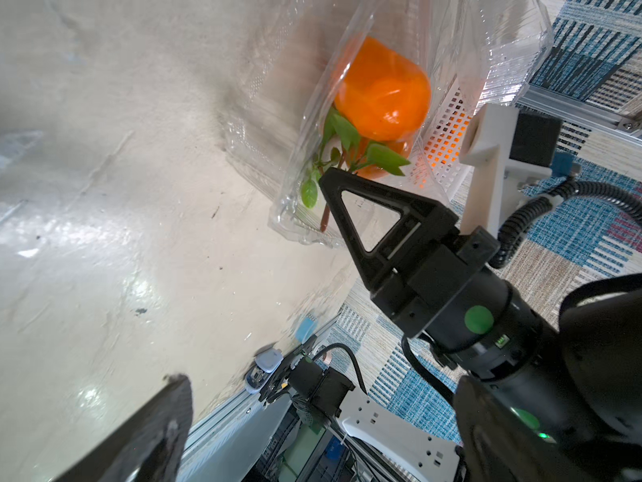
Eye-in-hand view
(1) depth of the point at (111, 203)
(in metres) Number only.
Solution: 0.113
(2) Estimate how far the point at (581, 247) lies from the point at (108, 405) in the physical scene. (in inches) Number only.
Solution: 34.5
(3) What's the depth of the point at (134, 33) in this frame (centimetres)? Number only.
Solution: 9.0
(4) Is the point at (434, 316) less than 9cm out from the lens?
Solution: no
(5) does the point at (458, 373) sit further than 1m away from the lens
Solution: no
